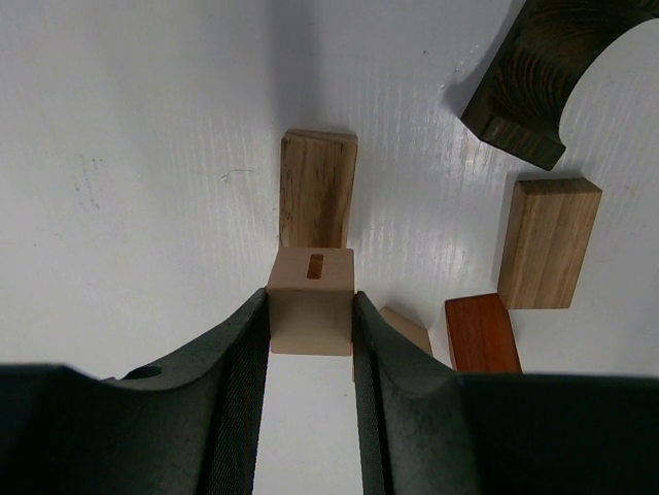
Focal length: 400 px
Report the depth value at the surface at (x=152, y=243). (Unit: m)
0.199 meters.

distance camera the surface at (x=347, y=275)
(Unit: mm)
140 millimeters.

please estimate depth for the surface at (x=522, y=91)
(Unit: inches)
5.4 inches.

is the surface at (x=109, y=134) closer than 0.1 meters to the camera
No.

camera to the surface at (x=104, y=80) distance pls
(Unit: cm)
16.1 centimeters.

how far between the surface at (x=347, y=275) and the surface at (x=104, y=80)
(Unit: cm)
12.5 centimeters.

